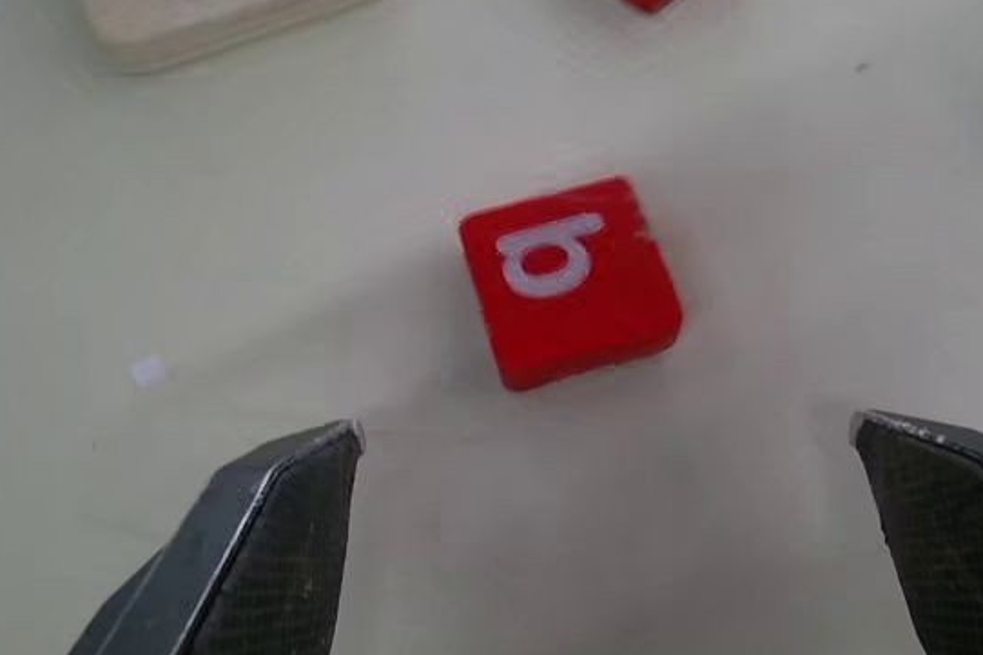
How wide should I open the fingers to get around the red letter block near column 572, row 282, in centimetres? 3.0 centimetres
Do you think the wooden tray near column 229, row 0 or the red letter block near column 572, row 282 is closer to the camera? The red letter block
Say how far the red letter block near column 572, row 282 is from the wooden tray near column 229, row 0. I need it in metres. 0.098 metres
